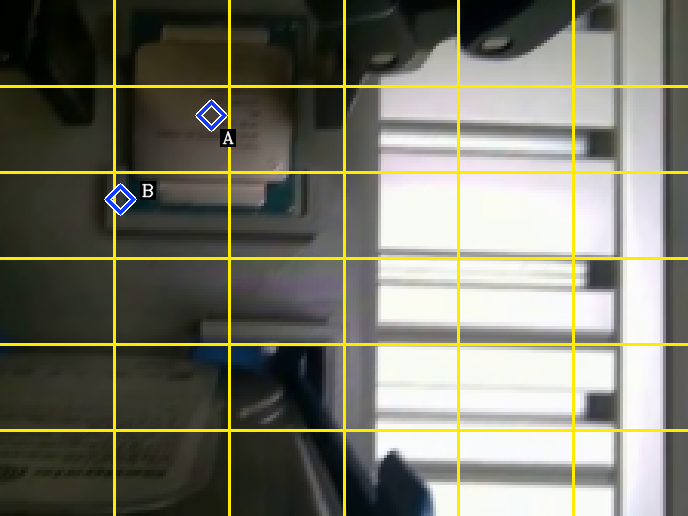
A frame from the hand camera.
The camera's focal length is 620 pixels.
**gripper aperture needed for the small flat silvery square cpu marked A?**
Probably around 4.2 cm.

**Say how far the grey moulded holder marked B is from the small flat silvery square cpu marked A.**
It comes to 3.3 cm.

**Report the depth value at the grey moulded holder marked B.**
Its depth is about 16.6 cm.

